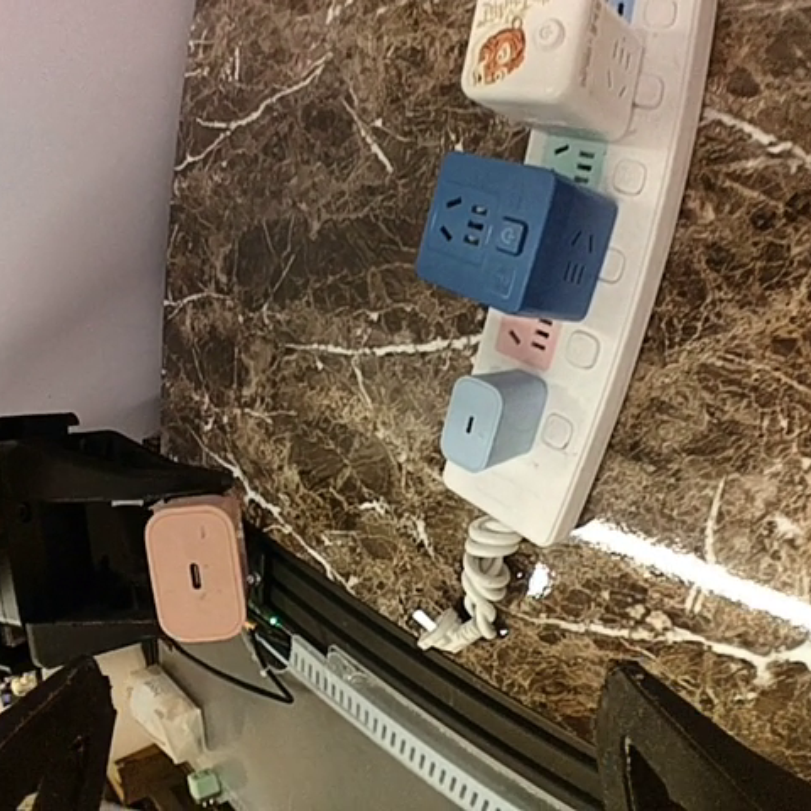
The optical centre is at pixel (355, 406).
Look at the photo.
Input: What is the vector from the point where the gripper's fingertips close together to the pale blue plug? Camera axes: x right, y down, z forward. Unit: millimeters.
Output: (61, -51, 152)
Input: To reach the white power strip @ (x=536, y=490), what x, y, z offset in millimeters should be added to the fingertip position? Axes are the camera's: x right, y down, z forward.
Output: (91, -10, 186)
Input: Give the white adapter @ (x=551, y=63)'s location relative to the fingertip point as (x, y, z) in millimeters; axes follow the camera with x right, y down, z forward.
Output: (75, -183, 92)
